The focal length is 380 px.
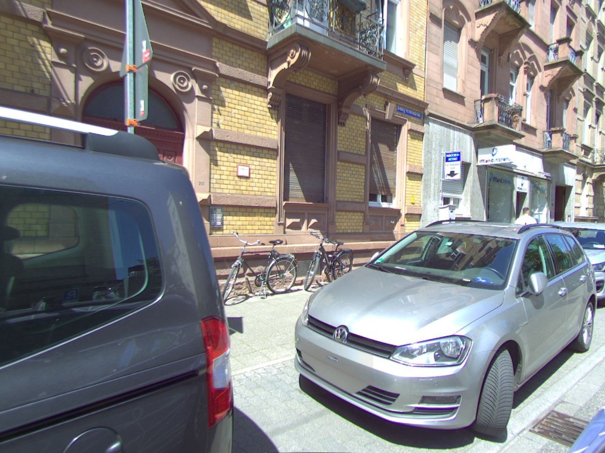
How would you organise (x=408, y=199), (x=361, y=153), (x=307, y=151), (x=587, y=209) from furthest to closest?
1. (x=587, y=209)
2. (x=408, y=199)
3. (x=361, y=153)
4. (x=307, y=151)

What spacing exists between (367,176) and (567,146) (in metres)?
12.2

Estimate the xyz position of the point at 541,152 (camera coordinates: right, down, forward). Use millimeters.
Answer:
(9981, -2939, 15191)

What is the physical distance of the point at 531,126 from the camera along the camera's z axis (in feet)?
48.0

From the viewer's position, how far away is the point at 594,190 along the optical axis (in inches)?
795

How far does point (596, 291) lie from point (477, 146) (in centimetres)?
649

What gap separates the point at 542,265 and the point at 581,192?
20355mm

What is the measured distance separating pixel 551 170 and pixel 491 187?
13.5 ft

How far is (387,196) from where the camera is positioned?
373 inches

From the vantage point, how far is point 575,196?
1811 centimetres

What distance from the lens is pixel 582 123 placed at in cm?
1857

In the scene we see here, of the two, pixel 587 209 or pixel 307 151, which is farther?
pixel 587 209

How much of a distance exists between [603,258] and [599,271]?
0.33 meters

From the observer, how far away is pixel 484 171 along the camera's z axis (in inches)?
481

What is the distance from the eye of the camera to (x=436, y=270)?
4.41 meters

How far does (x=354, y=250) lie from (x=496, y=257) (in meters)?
1.40

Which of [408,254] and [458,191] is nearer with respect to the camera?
[408,254]

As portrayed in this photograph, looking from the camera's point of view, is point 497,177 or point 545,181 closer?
point 497,177

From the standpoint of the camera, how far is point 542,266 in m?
3.35

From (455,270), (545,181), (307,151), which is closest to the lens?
(455,270)

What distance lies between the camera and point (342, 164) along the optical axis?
326 inches

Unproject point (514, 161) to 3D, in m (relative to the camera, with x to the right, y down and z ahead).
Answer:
(7.89, -2.29, 13.55)

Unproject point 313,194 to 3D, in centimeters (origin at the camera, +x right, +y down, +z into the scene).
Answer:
(26, -63, 785)
